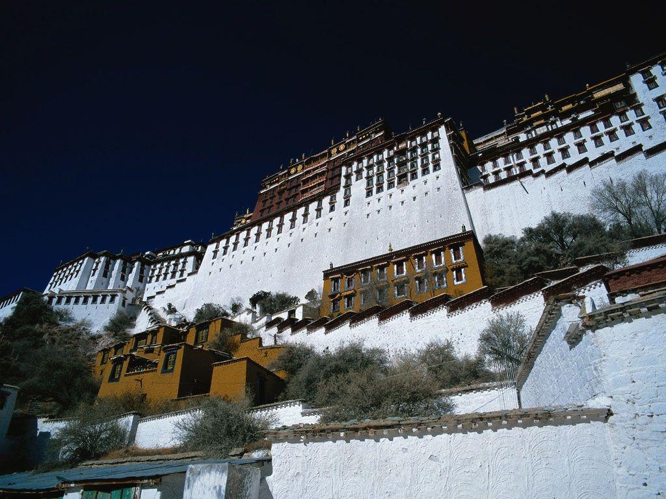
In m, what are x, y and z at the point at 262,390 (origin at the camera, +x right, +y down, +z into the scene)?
(-3.36, 6.73, 19.42)

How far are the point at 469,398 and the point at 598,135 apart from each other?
30.2m

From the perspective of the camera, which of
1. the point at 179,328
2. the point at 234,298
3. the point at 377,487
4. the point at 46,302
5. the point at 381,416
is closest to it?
the point at 377,487

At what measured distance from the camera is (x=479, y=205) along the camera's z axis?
33000 mm

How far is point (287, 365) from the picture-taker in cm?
2106

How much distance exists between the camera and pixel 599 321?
6.07 m

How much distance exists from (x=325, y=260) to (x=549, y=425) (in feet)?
106

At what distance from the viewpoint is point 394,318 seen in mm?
20047

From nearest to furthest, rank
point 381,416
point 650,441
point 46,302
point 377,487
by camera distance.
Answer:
point 650,441, point 377,487, point 381,416, point 46,302

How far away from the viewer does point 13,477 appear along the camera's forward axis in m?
15.0

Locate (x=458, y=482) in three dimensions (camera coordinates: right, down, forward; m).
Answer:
(1.98, 3.69, 6.45)

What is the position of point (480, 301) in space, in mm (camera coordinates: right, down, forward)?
(6328, 2239, 17453)

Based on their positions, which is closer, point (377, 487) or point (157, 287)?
point (377, 487)

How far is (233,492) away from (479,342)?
1200 cm

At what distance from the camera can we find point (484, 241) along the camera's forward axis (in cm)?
2902

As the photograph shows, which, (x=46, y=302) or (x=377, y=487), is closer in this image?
(x=377, y=487)

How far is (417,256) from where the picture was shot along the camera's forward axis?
27344 mm

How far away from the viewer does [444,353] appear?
16.5 metres

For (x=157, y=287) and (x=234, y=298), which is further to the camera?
(x=157, y=287)

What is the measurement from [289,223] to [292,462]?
124 ft

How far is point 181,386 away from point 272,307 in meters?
13.7

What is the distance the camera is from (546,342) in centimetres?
857

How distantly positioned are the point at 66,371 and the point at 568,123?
45.5m
